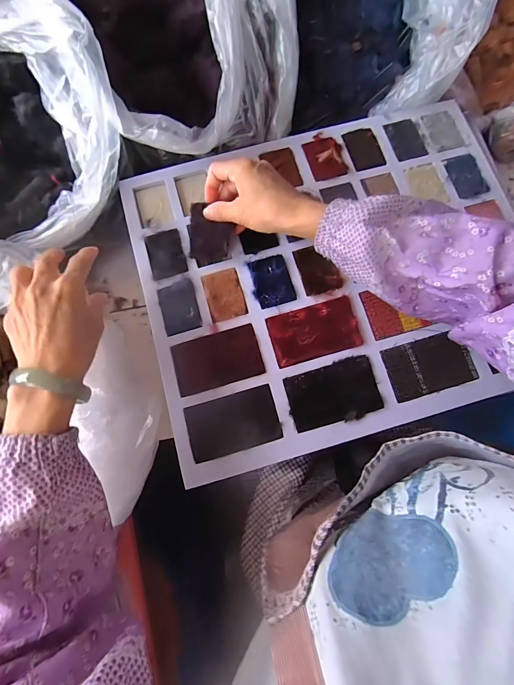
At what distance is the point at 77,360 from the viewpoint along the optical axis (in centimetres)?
26.6

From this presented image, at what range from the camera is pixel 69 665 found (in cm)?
21.1

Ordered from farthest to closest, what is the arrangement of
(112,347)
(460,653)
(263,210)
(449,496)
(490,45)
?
1. (490,45)
2. (112,347)
3. (263,210)
4. (449,496)
5. (460,653)

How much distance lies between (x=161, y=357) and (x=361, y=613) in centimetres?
26.0

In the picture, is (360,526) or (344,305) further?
(344,305)

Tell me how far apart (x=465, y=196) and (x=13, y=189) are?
511mm

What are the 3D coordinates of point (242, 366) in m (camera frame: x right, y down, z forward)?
(-0.015, 0.023, 0.352)

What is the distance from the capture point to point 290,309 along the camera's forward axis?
362 millimetres

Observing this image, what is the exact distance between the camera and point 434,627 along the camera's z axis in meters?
0.18

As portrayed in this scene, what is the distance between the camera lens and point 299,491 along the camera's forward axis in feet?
1.54

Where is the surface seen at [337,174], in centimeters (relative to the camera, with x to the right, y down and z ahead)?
(9.3, -19.6, 39.6)

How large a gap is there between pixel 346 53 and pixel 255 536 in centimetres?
66.2

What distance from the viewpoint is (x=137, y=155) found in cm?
41.4

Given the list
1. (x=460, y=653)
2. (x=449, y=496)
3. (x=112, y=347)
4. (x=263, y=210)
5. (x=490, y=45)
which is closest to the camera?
(x=460, y=653)

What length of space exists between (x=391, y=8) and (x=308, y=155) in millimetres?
224

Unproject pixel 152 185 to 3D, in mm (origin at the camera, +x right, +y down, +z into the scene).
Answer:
(-124, -187, 399)

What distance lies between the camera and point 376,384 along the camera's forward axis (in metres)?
0.35

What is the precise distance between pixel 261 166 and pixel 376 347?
211 millimetres

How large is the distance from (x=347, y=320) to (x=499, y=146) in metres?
0.34

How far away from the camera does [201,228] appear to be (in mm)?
361

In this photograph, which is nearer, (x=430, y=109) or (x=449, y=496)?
(x=449, y=496)

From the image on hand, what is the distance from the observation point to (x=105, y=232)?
41.2 centimetres

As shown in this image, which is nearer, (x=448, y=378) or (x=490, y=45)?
(x=448, y=378)
